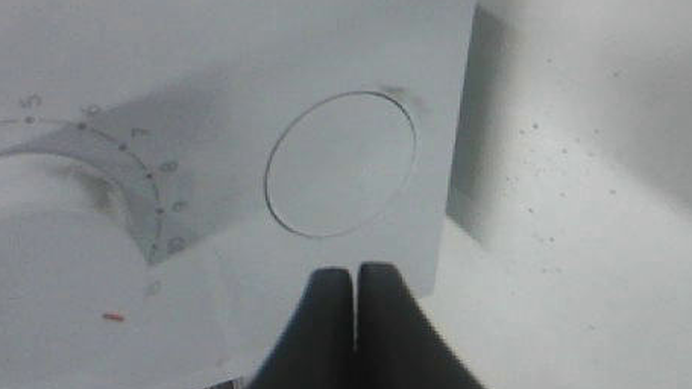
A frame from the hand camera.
Query: whats closer to the camera the timer dial or the round button
Result: The timer dial
Query: how wide the round button is?
Result: 35 mm
